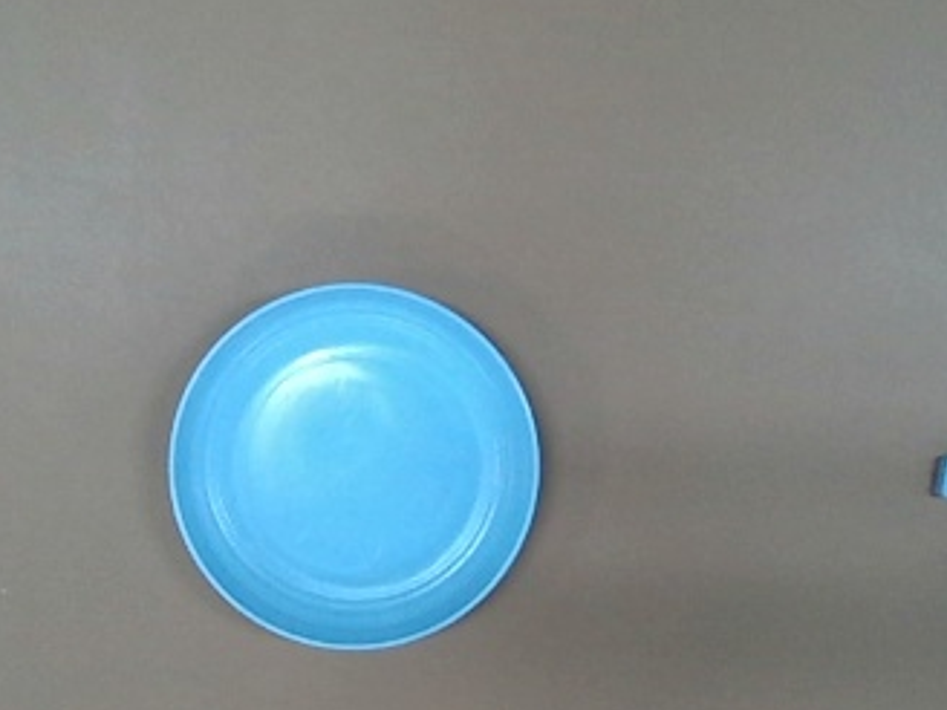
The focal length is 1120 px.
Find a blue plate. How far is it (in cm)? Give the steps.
Pixel: (356, 440)
Edges: (171, 466), (538, 466)
Size in pixels = 538 - 171 = 367 px
Real size: about 19.9 cm
Distance = focal length * real size / size in pixels = 1120 * 19.9 / 367 = 60.7 cm
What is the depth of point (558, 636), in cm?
64.3
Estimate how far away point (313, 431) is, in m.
0.623
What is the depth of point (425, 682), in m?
0.645
